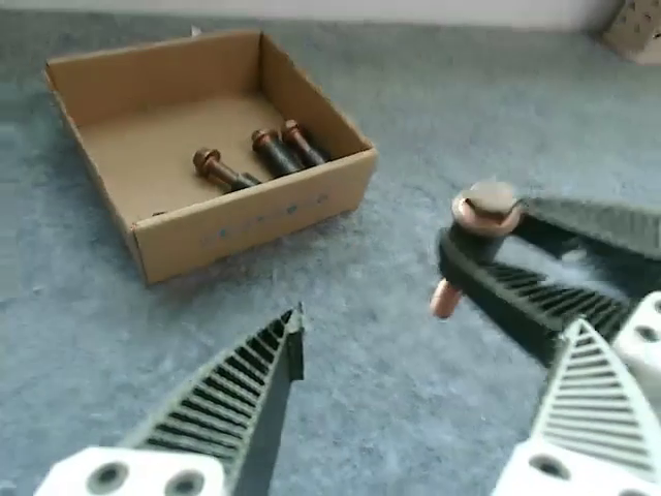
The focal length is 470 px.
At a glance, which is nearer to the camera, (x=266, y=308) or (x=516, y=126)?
(x=266, y=308)

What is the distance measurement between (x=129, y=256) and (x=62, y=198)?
0.058m

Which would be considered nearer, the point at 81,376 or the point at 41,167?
the point at 81,376

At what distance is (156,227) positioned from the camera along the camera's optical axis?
0.225 meters

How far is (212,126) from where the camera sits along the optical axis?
323 mm

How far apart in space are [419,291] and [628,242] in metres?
0.157

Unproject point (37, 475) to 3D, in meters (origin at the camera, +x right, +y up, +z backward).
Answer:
(-0.124, -0.096, -0.197)

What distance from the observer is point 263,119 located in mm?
337

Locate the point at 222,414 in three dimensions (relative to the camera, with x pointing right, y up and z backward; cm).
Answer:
(-2.1, -3.2, -8.9)

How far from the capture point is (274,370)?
104mm

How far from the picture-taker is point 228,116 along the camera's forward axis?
333 millimetres

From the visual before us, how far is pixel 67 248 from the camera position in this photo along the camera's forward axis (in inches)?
10.18

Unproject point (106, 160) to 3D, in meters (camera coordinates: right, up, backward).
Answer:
(-0.139, 0.054, -0.290)

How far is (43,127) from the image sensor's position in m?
0.304

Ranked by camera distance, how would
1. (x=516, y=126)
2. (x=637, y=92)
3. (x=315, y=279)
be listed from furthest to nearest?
(x=637, y=92) > (x=516, y=126) > (x=315, y=279)

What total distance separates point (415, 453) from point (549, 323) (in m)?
0.139

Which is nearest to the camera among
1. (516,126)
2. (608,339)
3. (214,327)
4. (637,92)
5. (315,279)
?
(608,339)

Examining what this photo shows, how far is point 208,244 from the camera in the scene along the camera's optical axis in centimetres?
25.5

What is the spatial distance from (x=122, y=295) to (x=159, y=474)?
0.643ft

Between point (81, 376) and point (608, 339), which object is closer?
point (608, 339)

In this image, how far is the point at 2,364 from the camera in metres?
0.219

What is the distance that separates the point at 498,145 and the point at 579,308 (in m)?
0.272

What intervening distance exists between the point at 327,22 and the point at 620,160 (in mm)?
271
